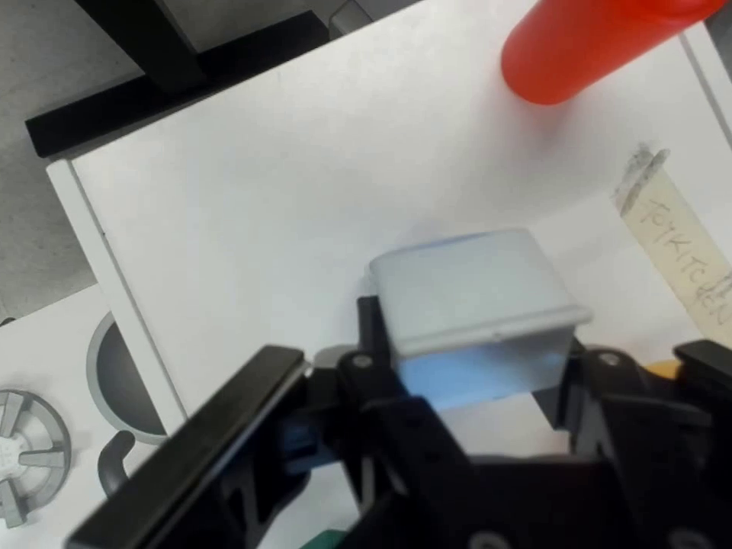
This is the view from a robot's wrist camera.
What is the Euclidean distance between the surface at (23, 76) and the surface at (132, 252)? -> 100.6 cm.
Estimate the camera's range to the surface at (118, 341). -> 60.4 cm.
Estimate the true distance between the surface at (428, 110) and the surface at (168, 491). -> 17.8 cm.
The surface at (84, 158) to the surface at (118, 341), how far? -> 43.4 cm.
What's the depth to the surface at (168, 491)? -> 8.5 cm.
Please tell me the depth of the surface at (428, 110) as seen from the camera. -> 22.3 cm.
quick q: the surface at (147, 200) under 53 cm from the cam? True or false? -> True.
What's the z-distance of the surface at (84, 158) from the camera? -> 21.7 cm.
